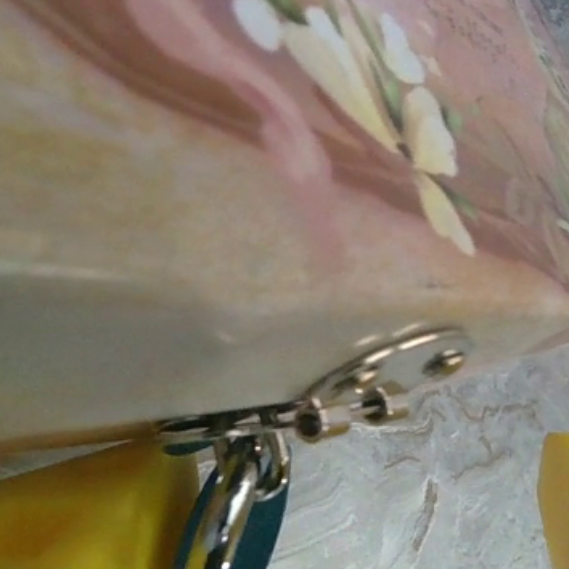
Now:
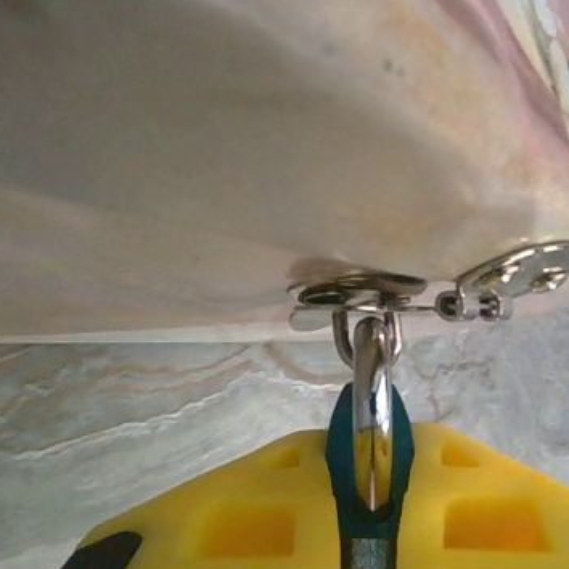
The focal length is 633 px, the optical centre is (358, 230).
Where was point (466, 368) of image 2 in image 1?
[512, 411]
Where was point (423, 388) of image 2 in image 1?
[474, 429]
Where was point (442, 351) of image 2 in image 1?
[486, 394]
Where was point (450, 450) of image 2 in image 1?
moved
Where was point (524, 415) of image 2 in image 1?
out of view
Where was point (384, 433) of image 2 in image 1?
moved
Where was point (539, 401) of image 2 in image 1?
out of view
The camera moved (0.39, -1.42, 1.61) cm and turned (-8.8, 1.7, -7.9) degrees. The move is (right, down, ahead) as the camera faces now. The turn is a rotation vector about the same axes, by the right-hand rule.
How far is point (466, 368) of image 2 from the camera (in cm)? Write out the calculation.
In image 1: (512, 411)
Lens distortion: small
With the camera's turn undone = (512, 411) rotated by (8.8, -1.7, 7.9) degrees = (469, 326)
Shift in y = 326 − 368 = -42 px
Pixels from centre = 326 − 230 = 96 px
Depth = (focal length × move down − pixels from centre × move ahead) / shift = (633 × (-1.42) − 96 × 1.61) / (-42) = (-898.86 − 154.56) / (-42) = -1053.42 / (-42) = 25.1 cm
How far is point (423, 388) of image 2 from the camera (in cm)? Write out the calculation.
In image 1: (474, 429)
Lens distortion: small
With the camera's turn undone = (474, 429) rotated by (8.8, -1.7, 7.9) degrees = (430, 338)
Shift in y = 338 − 388 = -50 px
Pixels from centre = 338 − 230 = 108 px
Depth = (focal length × move down − pixels from centre × move ahead) / shift = (633 × (-1.42) − 108 × 1.61) / (-50) = (-898.86 − 173.88) / (-50) = -1072.74 / (-50) = 21.5 cm
